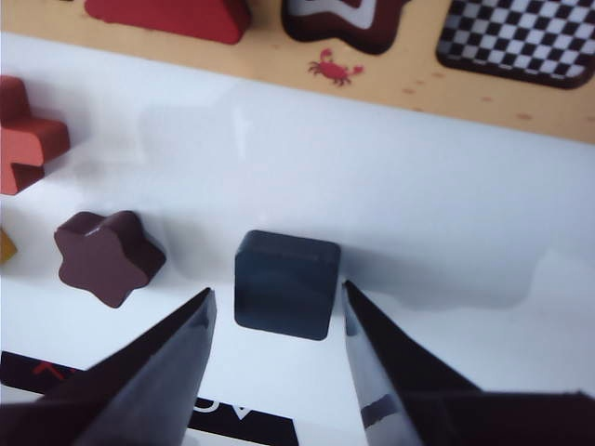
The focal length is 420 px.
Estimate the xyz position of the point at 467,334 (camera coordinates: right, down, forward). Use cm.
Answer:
(5.6, 3.9, 14.6)

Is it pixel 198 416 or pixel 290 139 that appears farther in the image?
pixel 198 416

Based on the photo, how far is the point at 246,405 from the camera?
18.5 centimetres

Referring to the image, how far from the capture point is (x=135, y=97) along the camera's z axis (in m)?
0.12

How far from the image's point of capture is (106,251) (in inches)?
5.42

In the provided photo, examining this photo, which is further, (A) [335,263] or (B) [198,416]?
(B) [198,416]

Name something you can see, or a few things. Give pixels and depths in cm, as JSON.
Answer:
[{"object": "cube", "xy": [285, 283], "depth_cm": 13.3}]

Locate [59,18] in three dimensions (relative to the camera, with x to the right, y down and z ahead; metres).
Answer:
(-0.061, -0.052, 0.106)

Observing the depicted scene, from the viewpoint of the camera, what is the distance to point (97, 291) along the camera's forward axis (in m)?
0.15

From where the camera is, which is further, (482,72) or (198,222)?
(198,222)

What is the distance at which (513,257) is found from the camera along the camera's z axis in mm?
128

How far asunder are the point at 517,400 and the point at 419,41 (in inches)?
2.85

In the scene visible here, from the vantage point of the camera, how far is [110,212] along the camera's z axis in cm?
14.5

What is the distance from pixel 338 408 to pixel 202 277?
0.263 feet

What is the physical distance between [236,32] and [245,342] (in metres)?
0.12

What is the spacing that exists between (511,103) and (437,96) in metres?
0.02

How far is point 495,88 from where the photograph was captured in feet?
0.32

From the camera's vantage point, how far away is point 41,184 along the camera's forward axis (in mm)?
144
